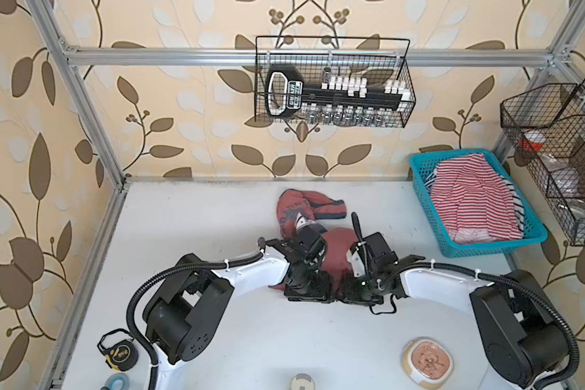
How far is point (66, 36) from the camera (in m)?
0.914
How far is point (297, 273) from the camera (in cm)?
74.6
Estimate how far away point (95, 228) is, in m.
1.163
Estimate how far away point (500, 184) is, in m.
1.082
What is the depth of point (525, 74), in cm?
98.9
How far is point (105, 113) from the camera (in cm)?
108.2
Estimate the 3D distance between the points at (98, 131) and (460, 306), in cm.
102.8
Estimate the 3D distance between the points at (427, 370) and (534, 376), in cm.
35.6
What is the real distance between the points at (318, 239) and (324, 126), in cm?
46.5
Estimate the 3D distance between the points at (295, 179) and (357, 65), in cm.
44.0
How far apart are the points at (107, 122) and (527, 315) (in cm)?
109.7
